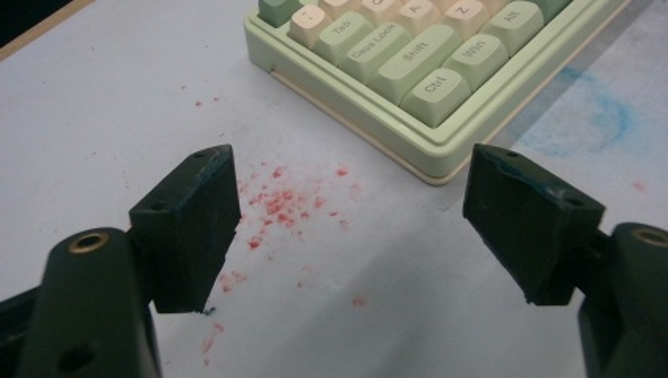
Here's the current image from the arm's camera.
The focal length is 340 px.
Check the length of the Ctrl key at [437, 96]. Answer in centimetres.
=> The object referred to as the Ctrl key at [437, 96] is roughly 2.3 centimeters long.
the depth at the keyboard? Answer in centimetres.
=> The keyboard has a depth from the camera of 13.9 centimeters.
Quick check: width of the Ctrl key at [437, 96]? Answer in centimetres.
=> From the image, the width of the Ctrl key at [437, 96] is estimated at 1.6 centimeters.
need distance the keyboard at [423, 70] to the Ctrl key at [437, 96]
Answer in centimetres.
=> The actual distance between the keyboard at [423, 70] and the Ctrl key at [437, 96] is close to 1.8 centimeters.
